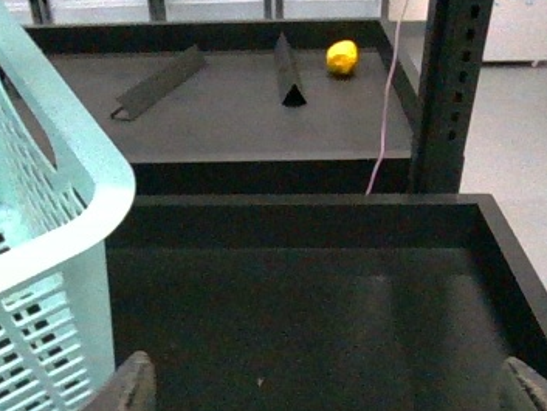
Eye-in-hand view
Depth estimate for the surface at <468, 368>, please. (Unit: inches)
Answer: 25.1 in
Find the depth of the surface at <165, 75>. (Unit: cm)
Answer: 131.9 cm
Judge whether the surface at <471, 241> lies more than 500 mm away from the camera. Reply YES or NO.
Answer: YES
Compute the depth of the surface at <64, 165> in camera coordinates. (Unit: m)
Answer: 0.315 m
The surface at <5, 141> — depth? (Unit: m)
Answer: 0.457 m
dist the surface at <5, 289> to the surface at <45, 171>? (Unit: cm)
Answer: 14.0 cm
